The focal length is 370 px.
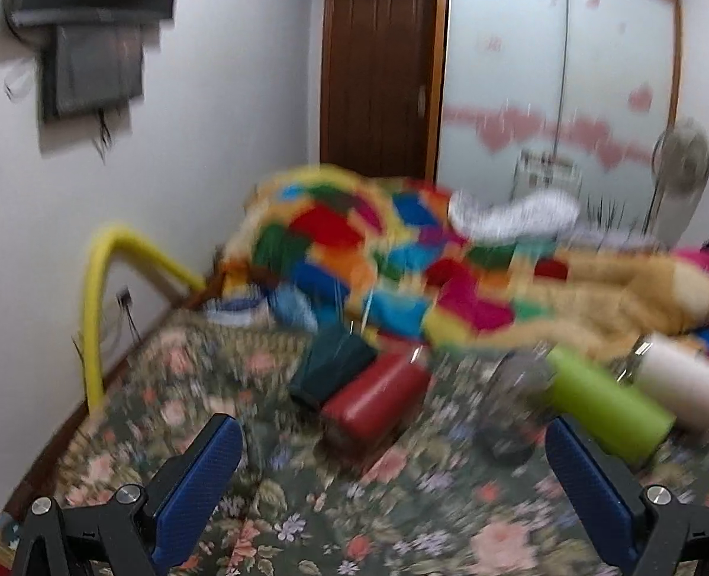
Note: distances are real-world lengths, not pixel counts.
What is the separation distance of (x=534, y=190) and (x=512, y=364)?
1.703 meters

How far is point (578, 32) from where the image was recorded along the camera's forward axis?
1438 mm

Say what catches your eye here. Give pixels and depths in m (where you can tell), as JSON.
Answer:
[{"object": "green bottle", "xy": [609, 412], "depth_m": 0.273}, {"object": "dark teal cup", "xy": [331, 362], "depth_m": 0.351}, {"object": "white bottle", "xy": [686, 380], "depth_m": 0.262}, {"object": "yellow tube", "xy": [97, 294], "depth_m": 0.994}, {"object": "clear glass cup", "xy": [512, 409]}, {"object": "floral bedspread", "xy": [405, 531], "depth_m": 0.248}]

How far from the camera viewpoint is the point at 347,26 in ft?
7.586

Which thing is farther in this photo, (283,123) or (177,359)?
(283,123)

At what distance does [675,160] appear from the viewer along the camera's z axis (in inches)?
46.43

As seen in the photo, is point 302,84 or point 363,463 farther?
point 302,84

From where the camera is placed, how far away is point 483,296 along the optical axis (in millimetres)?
701

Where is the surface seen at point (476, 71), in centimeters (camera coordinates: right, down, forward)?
(66.6, -128.3, 177.2)

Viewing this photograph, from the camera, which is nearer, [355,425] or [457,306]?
[355,425]

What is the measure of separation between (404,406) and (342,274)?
0.411 m

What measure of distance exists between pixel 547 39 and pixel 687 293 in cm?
181.7

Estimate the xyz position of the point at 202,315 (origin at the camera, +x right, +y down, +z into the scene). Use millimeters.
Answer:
(-316, 51, 706)

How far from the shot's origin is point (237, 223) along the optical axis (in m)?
1.971

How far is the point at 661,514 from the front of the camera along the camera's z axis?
0.152 feet

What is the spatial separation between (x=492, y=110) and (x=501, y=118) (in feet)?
0.244

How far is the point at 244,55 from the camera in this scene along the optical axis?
65.71 inches

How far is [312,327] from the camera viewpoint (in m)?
0.645
